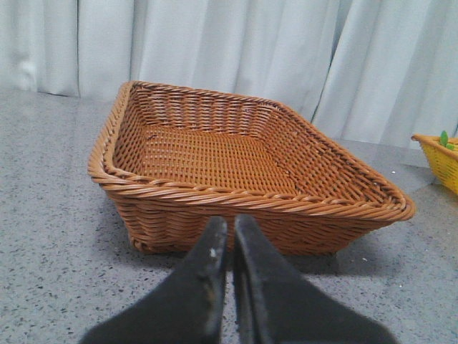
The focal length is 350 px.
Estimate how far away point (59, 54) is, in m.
0.549
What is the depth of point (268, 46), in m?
0.627
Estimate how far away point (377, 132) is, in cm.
73.6
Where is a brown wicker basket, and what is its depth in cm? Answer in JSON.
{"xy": [236, 208], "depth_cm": 22.4}
